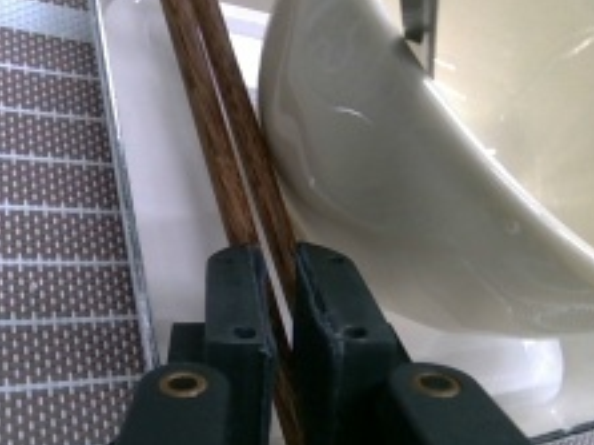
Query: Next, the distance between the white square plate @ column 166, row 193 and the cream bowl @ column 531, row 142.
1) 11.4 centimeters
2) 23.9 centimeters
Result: 1
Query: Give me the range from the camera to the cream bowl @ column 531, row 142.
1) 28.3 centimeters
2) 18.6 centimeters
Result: 2
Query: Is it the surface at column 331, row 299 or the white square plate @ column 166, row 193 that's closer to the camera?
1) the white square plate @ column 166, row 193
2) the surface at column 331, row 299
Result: 2
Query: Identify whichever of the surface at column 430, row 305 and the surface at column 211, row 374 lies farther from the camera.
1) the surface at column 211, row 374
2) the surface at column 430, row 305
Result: 2
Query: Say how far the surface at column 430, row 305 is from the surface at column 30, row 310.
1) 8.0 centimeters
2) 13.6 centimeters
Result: 1
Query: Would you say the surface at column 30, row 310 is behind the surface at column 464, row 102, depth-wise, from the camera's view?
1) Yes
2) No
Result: 2
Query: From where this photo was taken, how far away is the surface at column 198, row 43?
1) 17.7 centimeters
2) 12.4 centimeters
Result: 2
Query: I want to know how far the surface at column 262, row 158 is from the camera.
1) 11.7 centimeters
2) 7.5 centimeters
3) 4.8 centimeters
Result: 1
